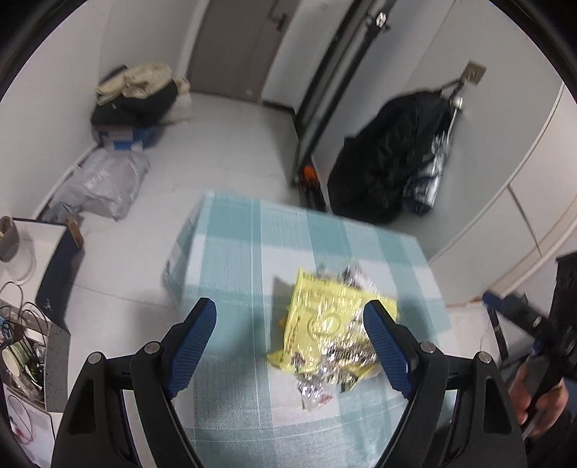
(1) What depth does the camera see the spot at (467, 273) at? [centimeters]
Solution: 51.8 cm.
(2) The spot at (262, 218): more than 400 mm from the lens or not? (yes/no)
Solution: No.
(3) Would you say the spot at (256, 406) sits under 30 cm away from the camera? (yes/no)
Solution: Yes.
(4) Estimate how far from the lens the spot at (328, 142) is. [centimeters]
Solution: 108.6 cm.
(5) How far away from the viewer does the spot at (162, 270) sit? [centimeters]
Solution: 62.0 cm.
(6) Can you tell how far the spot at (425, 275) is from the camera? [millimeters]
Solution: 373 mm.
